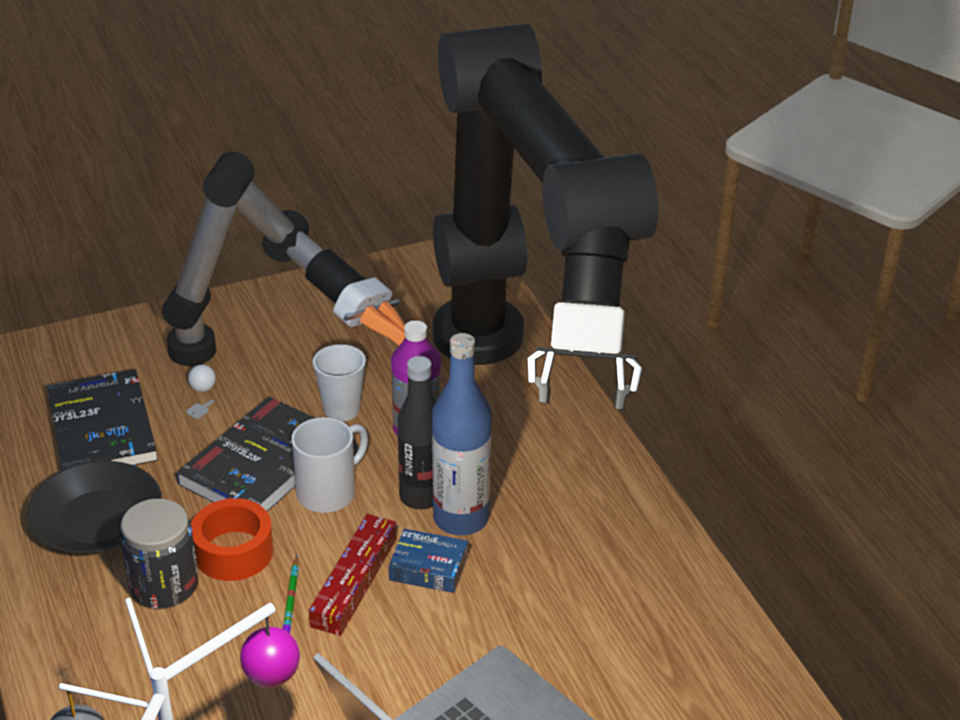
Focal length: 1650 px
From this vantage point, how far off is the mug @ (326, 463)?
218 cm from the camera.
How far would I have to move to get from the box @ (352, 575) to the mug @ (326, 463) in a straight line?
Around 17 cm, point to point.
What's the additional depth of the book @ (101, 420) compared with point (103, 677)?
Depth difference is 34 cm.
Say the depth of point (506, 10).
Estimated at 481 cm.
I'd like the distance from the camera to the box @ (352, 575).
Estimated at 210 cm.
